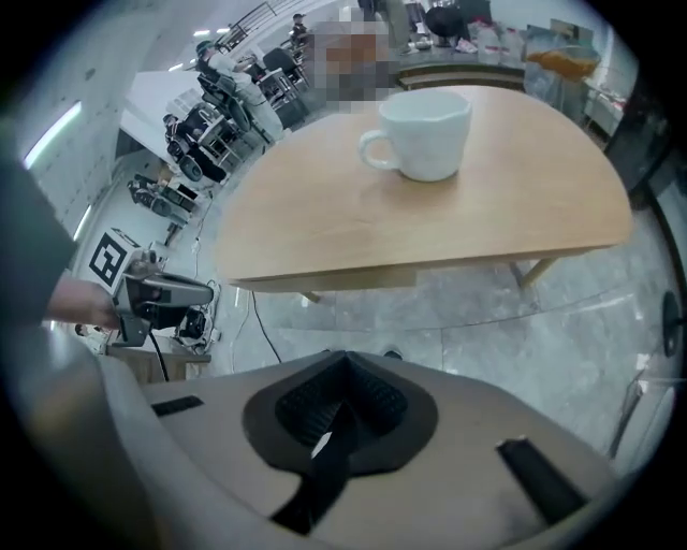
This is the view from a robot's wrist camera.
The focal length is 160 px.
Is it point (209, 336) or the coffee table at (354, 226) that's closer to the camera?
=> coffee table at (354, 226)
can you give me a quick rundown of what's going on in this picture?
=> it's a fisheye view over a gripper, looking at a rounded table with a white cup on it. behind it is a busy indoor workspace with several people, desks and equipment, and part of the background is pixelated.
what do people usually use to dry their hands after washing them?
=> a towel
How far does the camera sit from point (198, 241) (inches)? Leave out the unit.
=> 73.5
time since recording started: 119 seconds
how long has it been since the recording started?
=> it's been 119 seconds since the recording started.
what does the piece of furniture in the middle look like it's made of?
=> light-coloured wood
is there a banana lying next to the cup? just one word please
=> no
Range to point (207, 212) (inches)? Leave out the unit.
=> 84.2
